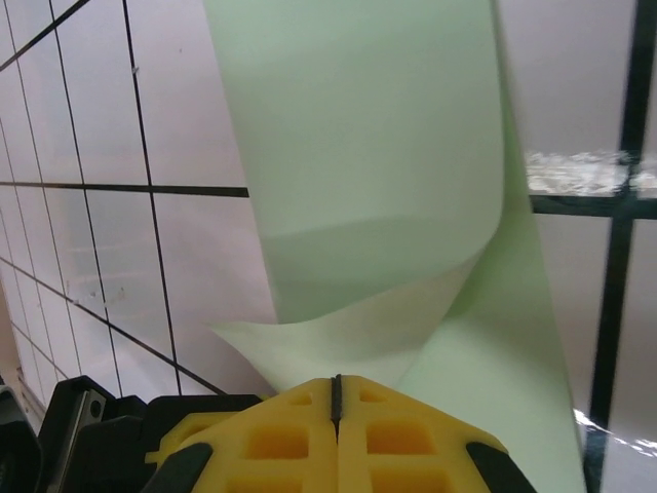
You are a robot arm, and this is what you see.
point (300,160) depth value (centimeters): 13.3
point (293,84) camera distance (centimeters): 12.8
point (271,287) depth (centimeters): 15.7
camera-to-point (448,432) distance (centimeters): 6.5
point (282,397) depth from viewpoint (centimeters): 7.9
point (182,346) camera distance (centimeters): 22.1
